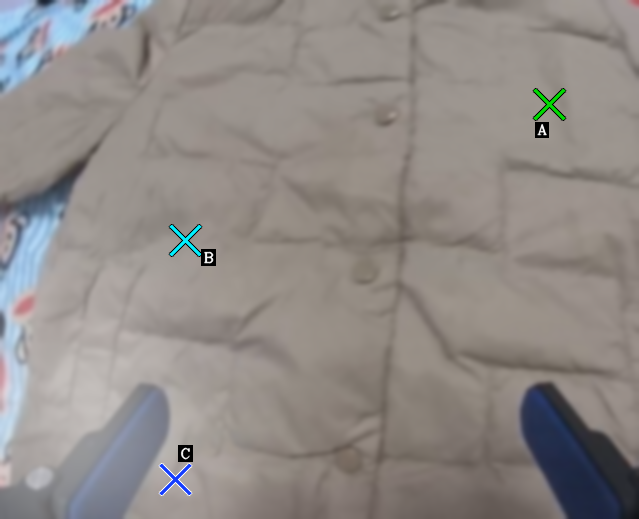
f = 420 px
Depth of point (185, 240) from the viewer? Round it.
26 cm
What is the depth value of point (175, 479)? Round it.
23 cm
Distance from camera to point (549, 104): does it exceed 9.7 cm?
yes
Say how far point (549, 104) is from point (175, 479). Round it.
35 cm
